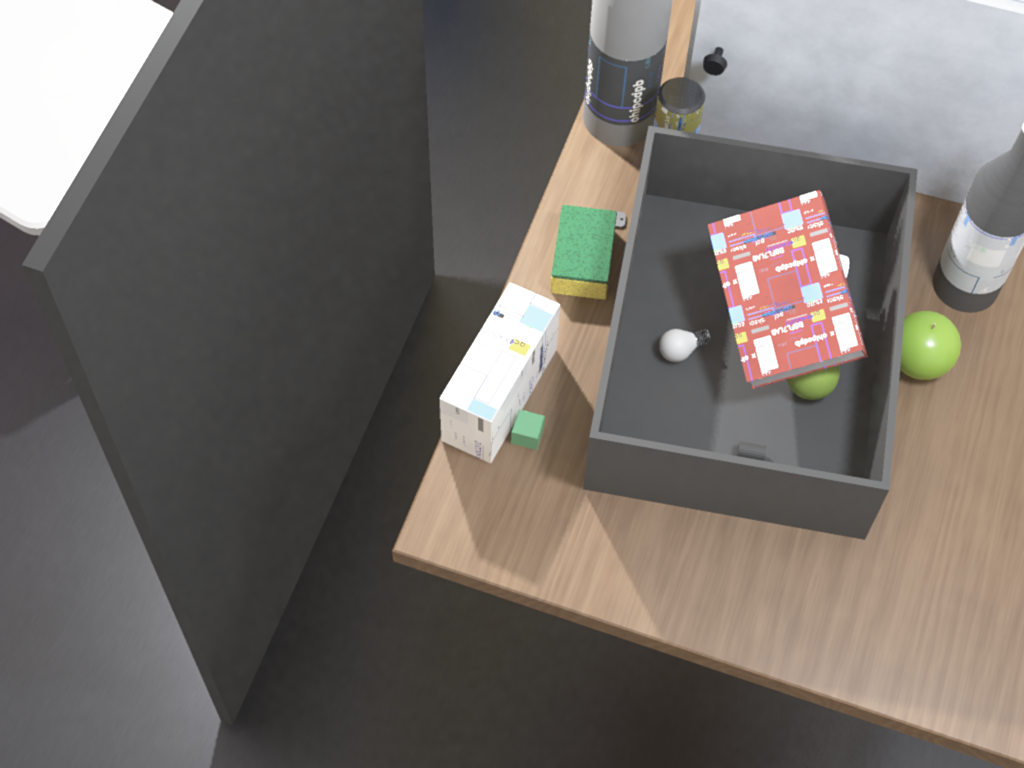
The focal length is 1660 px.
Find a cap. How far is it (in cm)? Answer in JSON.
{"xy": [751, 451], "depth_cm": 176.7}
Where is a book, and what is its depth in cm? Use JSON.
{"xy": [786, 290], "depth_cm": 174.2}
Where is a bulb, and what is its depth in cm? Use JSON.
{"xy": [681, 343], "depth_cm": 181.5}
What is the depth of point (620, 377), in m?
1.83
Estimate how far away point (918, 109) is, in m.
1.84
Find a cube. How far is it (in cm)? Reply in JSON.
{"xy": [527, 429], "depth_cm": 176.9}
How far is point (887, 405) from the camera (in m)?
1.70
